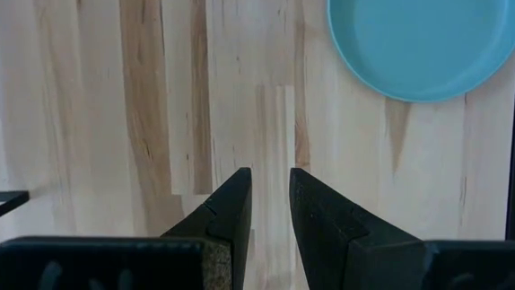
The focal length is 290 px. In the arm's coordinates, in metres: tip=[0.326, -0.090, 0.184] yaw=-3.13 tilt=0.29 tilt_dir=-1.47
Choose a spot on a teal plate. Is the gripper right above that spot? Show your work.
Teal plate: at (428, 21)
Where the gripper would land: (263, 138)
Error right in the image: about 0.166 m
Error up in the image: about 0.118 m
Image right, in the arm's axes = (cos(yaw), sin(yaw)) = (cos(-3.13), sin(-3.13)) = (-1.000, -0.012)
Image up, in the arm's axes = (-sin(yaw), cos(yaw)) = (0.012, -1.000)
Move = error right * image right + error up * image up = 0.166 * (-1.000, -0.012) + 0.118 * (0.012, -1.000) = (-0.165, -0.120) m
Goal = tip + move = (0.326, -0.090) + (-0.165, -0.120) = (0.161, -0.210) m
Distance to move = sqrt((-0.165)^2 + (-0.120)^2) = 0.204 m
Lined up (within 0.02 m)? 0.204 >= 0.02, so no
